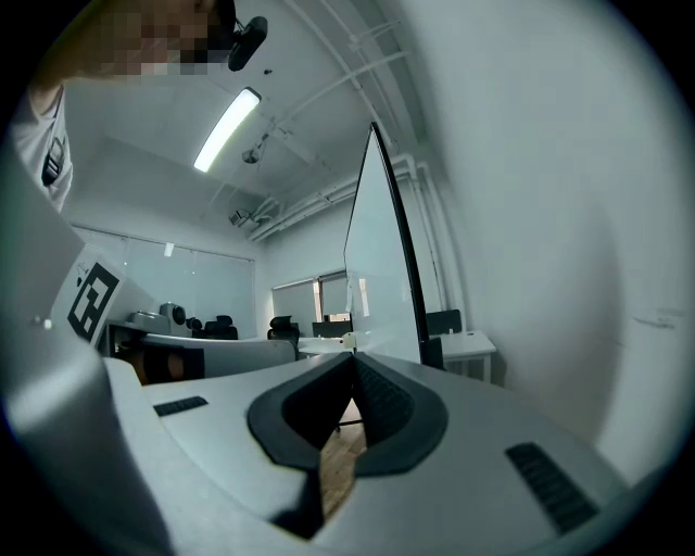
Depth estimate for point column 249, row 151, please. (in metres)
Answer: 1.26 m.
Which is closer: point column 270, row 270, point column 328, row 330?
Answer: Point column 328, row 330.
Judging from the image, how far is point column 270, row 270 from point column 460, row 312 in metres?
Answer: 3.26 m.
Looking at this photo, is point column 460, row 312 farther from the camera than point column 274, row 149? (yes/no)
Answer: No.
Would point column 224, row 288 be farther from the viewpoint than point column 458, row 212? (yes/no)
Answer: Yes.
